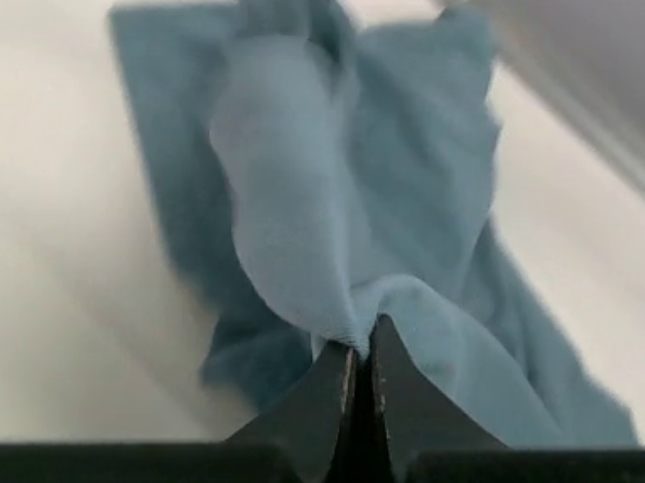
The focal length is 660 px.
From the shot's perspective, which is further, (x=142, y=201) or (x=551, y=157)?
(x=551, y=157)

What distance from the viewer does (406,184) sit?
0.423 metres

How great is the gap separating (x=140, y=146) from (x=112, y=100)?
3.9 centimetres

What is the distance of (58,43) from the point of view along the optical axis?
0.433m

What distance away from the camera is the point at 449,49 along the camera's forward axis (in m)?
0.502

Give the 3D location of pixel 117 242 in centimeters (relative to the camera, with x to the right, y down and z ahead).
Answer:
(-11.8, 0.0, 38.3)

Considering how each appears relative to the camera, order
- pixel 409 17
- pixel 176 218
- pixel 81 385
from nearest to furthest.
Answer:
pixel 81 385 → pixel 176 218 → pixel 409 17

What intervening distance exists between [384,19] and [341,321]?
16.83 inches

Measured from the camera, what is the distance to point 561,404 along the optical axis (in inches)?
15.24

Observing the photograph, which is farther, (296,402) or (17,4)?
(17,4)

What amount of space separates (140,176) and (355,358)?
32.1 centimetres

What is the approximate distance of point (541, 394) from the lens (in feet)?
1.266

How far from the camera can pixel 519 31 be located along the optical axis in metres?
0.553

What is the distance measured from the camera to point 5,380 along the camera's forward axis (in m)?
0.337

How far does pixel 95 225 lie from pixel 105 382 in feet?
0.303

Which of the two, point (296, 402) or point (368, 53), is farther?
point (368, 53)

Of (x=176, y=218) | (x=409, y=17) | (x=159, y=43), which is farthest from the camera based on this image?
(x=409, y=17)

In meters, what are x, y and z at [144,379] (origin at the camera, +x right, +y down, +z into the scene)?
(-0.095, 0.073, 0.353)

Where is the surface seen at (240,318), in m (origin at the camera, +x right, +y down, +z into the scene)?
(-0.046, 0.043, 0.369)

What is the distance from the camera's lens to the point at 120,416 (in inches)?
13.48

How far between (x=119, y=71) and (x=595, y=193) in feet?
1.169

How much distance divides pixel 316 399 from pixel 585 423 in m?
0.352

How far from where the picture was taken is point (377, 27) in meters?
0.503
